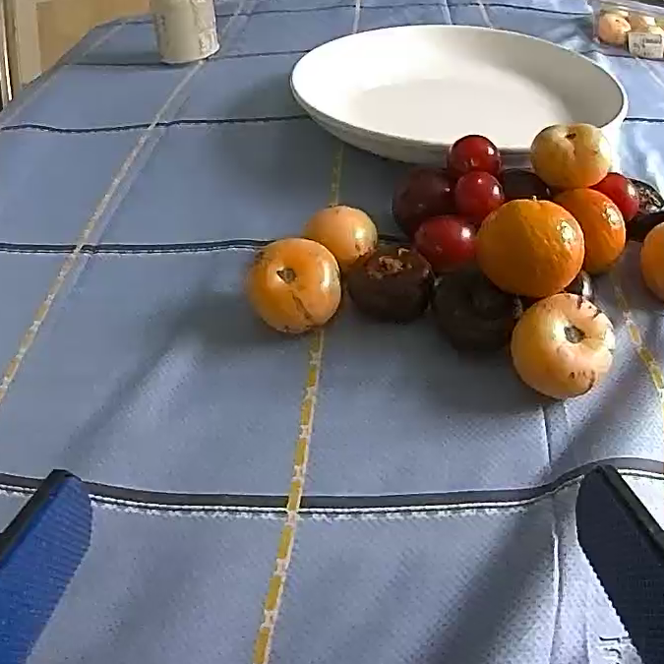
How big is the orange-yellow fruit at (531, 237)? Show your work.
Physical size ≈ 4.1 cm
Endpoints: (520, 294), (539, 200)
Apparent size = √((539 - 520)² + (294 - 200)²) = 96 px
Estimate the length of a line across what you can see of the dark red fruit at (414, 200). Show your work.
Physical size ≈ 3.7 cm
Endpoints: (392, 213), (451, 180)
Apparent size = √((451 - 392)² + (213 - 180)²) = 68 px
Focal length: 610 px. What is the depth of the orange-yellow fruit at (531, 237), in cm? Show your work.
Depth = focal length · physical size / apparent size = 610 · 4.1 / 96 = 26.1 cm
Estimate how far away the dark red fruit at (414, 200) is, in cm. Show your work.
Depth = focal length · physical size / apparent size = 610 · 3.7 / 68 = 33.2 cm
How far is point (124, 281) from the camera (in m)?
0.33
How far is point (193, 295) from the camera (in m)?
0.31
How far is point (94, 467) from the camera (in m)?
0.23
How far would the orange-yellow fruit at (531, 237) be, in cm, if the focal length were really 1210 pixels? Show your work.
Depth = focal length · physical size / apparent size = 1210 · 4.1 / 96 = 51.7 cm
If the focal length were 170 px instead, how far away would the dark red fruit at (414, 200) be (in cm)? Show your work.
Depth = focal length · physical size / apparent size = 170 · 3.7 / 68 = 9.2 cm
